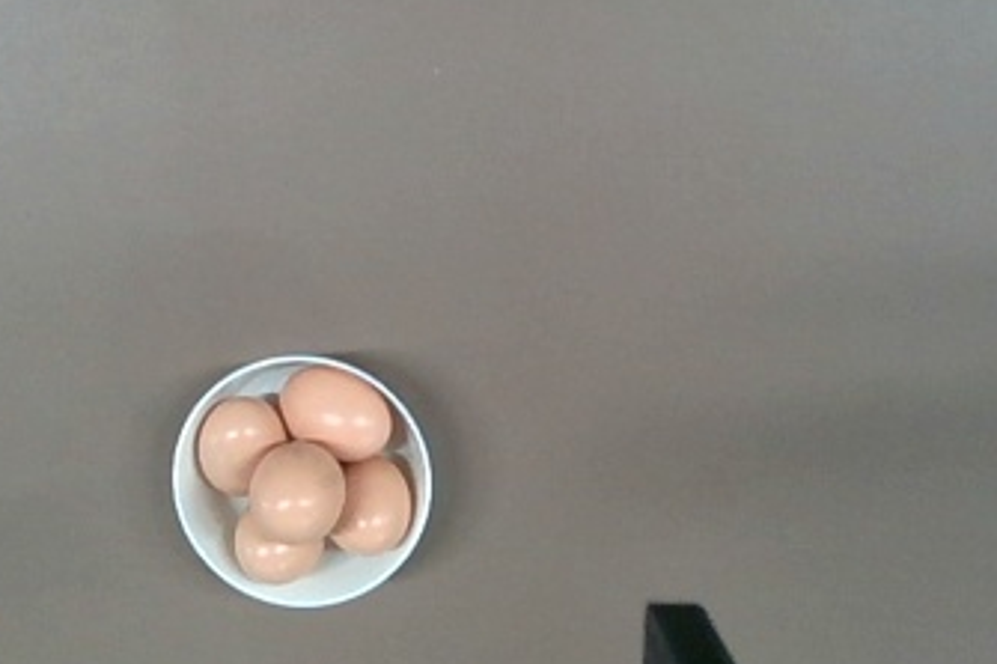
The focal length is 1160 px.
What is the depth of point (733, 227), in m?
0.556
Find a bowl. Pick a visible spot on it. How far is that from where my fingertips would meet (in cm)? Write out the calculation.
Where the fingertips would meet: pixel (315, 626), depth ≈ 16.4 cm
Bowl: pixel (305, 585), depth ≈ 53.9 cm
Forward = object depth − fingertip depth = 53.9 − 16.4 = 37.5 cm
Right of the fingertips ≈ -3.0 cm
Down from the fingertips ≈ 11.7 cm
Total distance = √(forward² + right² + down²) = √(37.5² + (-3.0)² + 11.7²) = 39.4 cm
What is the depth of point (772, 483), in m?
0.567
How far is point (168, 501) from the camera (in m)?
0.581
